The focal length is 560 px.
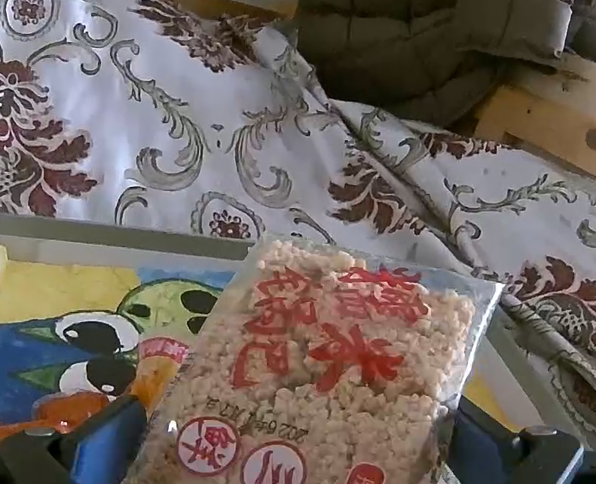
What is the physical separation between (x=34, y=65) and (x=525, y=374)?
46.8 centimetres

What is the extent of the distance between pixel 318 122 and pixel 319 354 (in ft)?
1.745

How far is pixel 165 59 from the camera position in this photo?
538mm

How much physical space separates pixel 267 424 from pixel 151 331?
0.723ft

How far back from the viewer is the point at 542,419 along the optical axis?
299 millimetres

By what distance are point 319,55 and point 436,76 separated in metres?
0.173

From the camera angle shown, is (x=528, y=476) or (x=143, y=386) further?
(x=143, y=386)

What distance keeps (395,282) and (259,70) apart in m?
0.511

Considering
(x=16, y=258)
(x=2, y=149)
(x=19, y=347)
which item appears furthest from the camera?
(x=2, y=149)

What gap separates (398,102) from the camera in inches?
29.23

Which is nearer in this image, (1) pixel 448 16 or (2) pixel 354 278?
(2) pixel 354 278

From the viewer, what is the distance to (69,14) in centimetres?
50.8

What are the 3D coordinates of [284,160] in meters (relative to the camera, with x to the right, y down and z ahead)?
(-0.013, -0.081, 0.556)

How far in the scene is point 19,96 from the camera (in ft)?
1.409

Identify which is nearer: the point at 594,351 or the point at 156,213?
the point at 594,351

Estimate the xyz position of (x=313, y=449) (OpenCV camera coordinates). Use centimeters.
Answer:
(0.3, 4.7, 12.2)

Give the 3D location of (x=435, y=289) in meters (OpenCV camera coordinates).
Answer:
(0.039, 0.013, 0.157)

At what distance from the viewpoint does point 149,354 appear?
24.1 centimetres

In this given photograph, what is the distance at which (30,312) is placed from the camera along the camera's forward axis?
0.313m

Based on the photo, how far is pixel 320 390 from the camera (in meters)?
0.132

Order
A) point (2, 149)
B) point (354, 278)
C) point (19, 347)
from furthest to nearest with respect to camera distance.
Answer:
1. point (2, 149)
2. point (19, 347)
3. point (354, 278)

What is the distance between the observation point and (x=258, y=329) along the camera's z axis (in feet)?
0.475

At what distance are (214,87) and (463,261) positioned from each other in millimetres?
295
